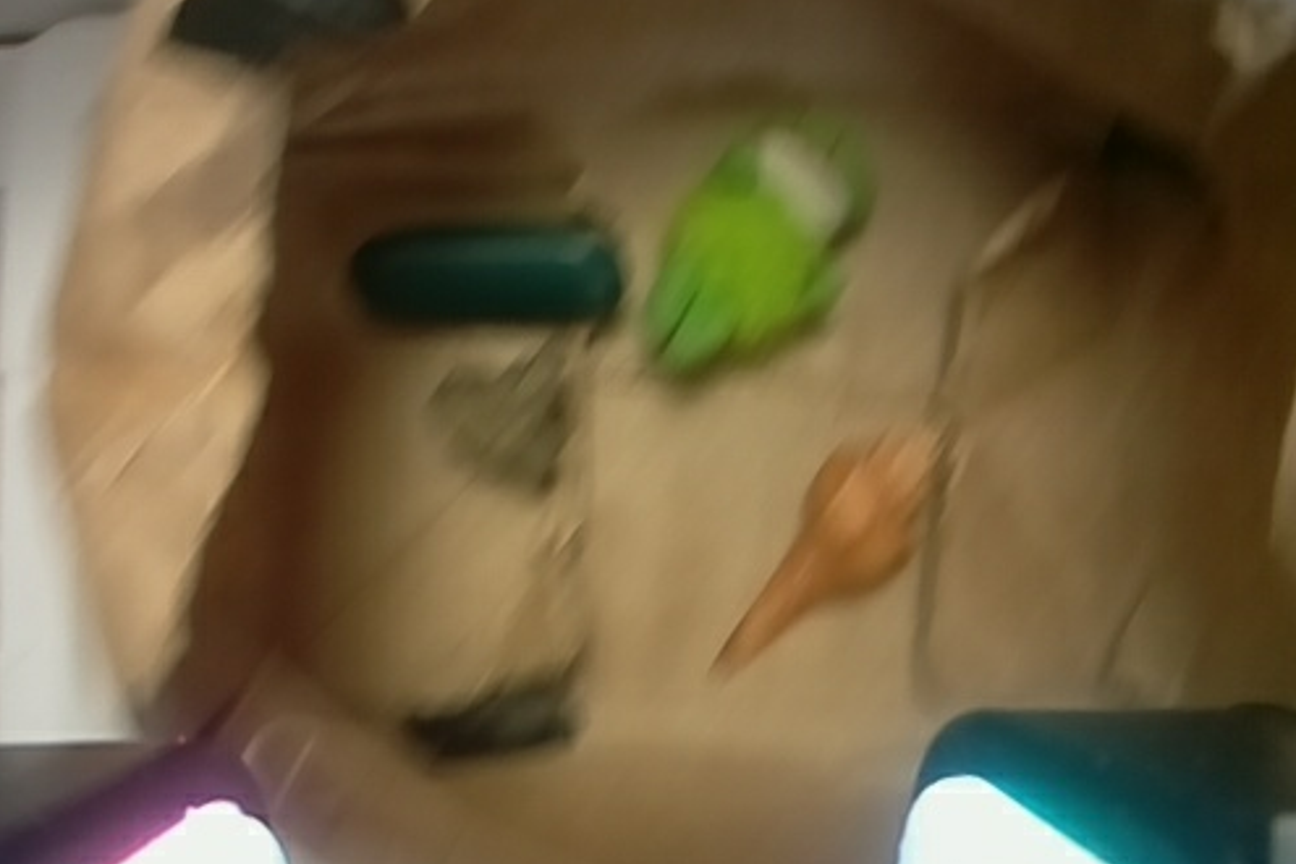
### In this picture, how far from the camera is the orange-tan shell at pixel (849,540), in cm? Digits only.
22.2

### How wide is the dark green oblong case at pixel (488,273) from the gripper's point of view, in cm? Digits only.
2.5

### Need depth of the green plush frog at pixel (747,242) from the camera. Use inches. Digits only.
8.4

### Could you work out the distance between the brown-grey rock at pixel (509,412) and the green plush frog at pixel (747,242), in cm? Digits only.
7.3

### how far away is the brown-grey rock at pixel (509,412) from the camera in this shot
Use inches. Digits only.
8.5

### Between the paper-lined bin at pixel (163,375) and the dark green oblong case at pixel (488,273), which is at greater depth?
dark green oblong case

